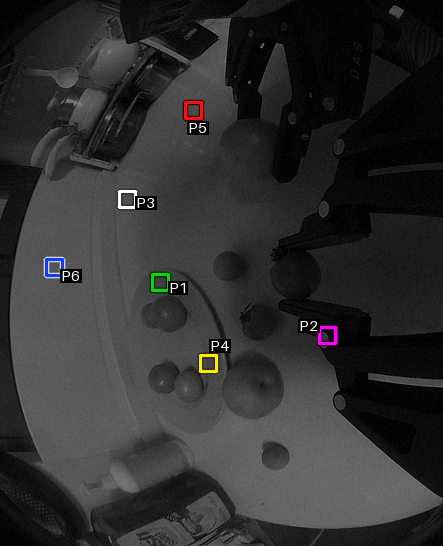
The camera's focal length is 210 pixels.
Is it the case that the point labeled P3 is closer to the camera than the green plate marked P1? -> Nope
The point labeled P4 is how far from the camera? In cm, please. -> The camera is 21.0 cm from the point labeled P4.
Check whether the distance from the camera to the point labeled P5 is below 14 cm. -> Nope
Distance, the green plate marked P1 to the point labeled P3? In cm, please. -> Estimated: 28.4 cm.
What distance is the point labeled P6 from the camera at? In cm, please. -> 30.9 cm, roughly.
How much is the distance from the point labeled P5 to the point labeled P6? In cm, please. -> My estimate is 40.1 cm.
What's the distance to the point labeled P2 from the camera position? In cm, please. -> The depth is 7.5 cm.
